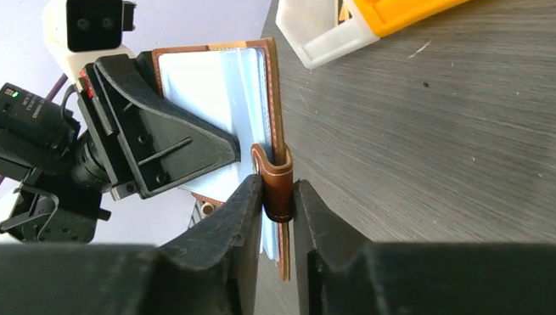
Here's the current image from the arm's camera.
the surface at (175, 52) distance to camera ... 0.232 metres
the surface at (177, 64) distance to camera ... 0.225 metres
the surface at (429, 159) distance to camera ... 0.279 metres
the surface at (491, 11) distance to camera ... 0.254 metres
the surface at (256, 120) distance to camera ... 0.156 metres
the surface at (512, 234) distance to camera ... 0.216 metres
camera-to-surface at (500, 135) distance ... 0.232 metres
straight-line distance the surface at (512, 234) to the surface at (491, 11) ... 0.156 metres
